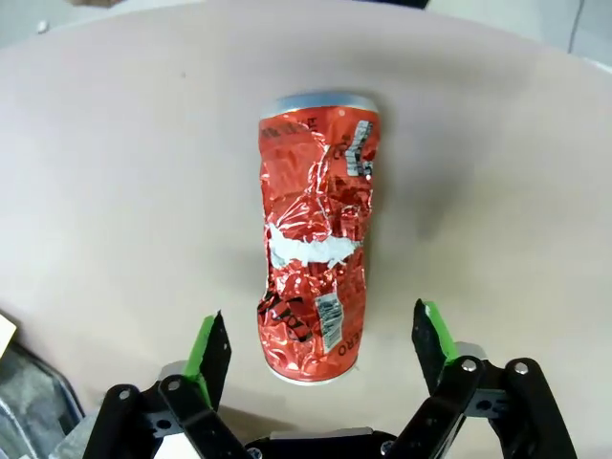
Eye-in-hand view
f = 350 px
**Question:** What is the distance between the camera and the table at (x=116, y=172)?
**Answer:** Roughly 19.7 centimetres

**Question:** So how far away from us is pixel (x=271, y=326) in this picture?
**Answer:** Roughly 15.5 centimetres

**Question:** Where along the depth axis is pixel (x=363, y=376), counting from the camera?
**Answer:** Roughly 19.5 centimetres

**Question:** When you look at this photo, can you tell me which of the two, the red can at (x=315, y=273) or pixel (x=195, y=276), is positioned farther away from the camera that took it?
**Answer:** Pixel (x=195, y=276)

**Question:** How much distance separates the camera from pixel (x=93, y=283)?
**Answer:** Roughly 23.0 centimetres

